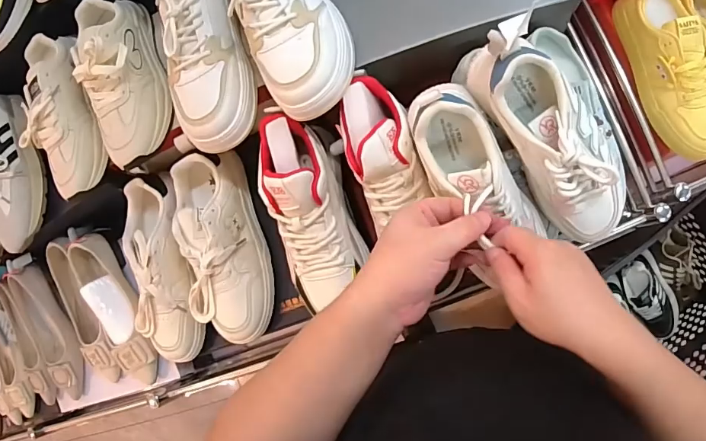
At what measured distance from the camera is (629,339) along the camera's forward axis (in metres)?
0.30

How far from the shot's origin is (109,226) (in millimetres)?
635

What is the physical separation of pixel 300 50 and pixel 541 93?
24.1cm

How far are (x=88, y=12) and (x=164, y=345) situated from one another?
1.425 ft

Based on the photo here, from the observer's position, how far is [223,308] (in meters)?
0.55

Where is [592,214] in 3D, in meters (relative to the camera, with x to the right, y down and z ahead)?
(0.238, -0.006, 0.424)

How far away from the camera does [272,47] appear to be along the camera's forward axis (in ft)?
1.45

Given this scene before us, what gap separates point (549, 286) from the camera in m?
0.33

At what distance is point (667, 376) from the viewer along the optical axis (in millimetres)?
291

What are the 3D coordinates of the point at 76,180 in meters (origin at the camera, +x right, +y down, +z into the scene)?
(-0.340, -0.045, 0.494)

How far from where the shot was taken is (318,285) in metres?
0.53

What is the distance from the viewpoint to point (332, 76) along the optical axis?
45.3 centimetres

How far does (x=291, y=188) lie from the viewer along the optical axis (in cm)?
46.0

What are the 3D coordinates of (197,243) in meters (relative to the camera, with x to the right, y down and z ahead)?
(-0.186, 0.026, 0.533)
